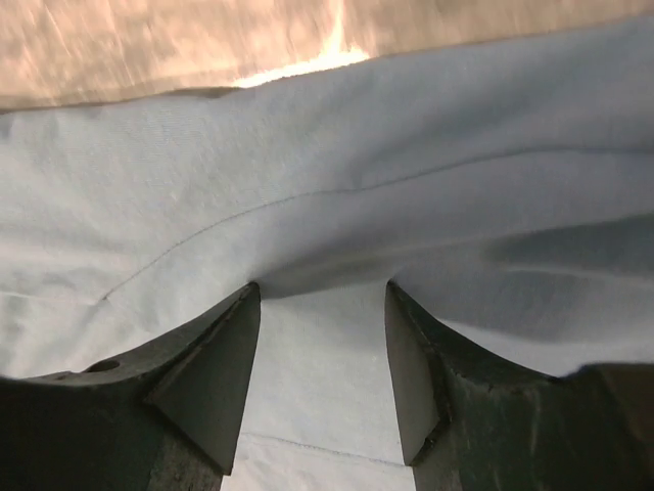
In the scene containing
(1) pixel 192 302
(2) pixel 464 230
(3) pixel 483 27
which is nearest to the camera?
(3) pixel 483 27

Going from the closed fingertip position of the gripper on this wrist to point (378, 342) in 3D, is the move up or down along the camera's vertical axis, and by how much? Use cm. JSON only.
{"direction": "down", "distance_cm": 2.2}

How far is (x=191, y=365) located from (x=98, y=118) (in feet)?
0.384

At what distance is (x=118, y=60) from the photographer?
137 millimetres

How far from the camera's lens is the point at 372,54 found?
0.114m

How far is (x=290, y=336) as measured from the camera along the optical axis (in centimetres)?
17.6

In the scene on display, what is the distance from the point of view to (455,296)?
14.4 centimetres

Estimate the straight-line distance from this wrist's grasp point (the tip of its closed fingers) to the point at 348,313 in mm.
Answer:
18

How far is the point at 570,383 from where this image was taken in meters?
0.036

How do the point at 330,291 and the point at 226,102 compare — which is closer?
the point at 226,102

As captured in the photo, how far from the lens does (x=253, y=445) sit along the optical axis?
8.85 inches

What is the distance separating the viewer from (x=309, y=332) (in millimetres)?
171

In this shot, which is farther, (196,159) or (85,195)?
(85,195)

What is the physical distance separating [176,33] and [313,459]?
20.7cm

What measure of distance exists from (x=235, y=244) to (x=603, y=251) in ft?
0.419

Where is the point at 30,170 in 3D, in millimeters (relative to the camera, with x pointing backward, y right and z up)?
(-173, -133, 32)

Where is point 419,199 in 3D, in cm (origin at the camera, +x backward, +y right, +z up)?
(-13.0, 2.7, 1.4)

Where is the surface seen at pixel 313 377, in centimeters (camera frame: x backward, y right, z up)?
(-18.4, -1.0, -6.2)

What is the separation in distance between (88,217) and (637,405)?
198 millimetres

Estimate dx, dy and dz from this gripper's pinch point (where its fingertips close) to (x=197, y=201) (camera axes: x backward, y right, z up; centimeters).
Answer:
(-0.6, -4.8, 3.5)

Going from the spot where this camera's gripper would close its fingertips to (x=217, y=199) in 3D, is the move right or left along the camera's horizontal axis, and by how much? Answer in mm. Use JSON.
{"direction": "left", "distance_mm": 39}

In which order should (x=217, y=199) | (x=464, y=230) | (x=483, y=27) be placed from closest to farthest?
(x=483, y=27) → (x=464, y=230) → (x=217, y=199)

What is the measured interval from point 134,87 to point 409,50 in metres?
0.096

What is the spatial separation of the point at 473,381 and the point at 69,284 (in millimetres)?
211

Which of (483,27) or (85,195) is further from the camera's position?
(85,195)

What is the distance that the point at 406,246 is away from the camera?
0.458ft

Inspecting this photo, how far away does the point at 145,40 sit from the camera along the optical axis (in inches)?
5.14
